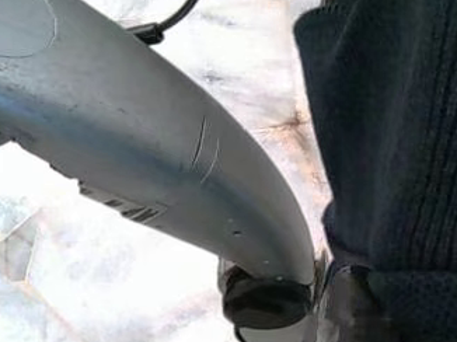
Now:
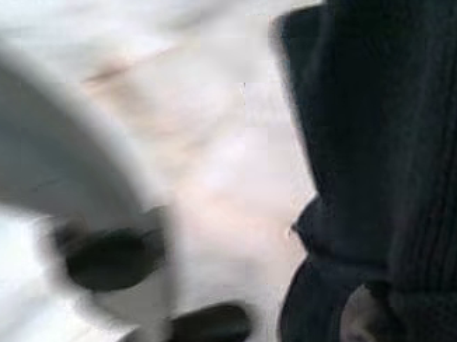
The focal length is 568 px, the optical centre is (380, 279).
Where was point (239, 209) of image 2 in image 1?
hidden
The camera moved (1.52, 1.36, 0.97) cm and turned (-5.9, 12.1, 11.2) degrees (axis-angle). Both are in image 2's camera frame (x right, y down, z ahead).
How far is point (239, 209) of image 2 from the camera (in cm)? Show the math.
Match in image 1: hidden, so can't triangulate
Depth by eye ≈ 86.5 cm
